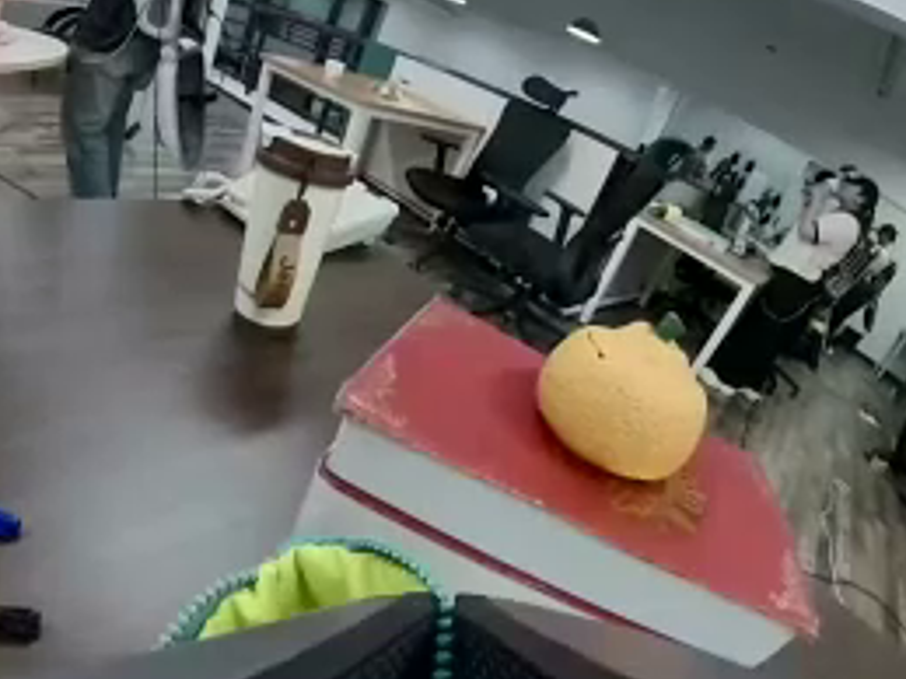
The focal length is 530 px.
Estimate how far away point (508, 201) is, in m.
2.535
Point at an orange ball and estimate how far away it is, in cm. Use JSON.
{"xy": [617, 400], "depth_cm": 26.7}
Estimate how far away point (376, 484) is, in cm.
25.6
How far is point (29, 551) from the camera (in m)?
0.238
